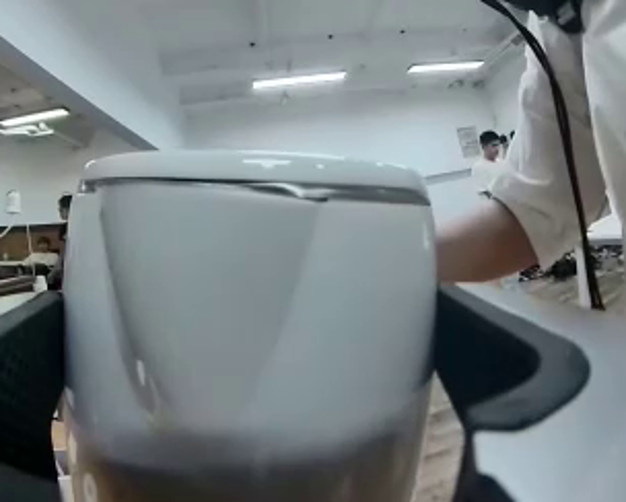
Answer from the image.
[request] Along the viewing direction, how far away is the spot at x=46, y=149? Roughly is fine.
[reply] 4.0 m
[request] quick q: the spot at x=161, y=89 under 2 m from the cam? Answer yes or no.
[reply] no
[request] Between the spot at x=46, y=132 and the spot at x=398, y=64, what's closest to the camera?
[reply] the spot at x=46, y=132
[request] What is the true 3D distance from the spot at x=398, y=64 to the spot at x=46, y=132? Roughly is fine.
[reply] 5.7 m
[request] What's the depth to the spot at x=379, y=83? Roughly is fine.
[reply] 4.7 m
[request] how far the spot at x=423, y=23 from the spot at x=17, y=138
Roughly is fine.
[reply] 7.0 m
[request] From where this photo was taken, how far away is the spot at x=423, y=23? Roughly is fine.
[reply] 3.5 m
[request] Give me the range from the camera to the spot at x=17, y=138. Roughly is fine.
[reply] 3.8 m
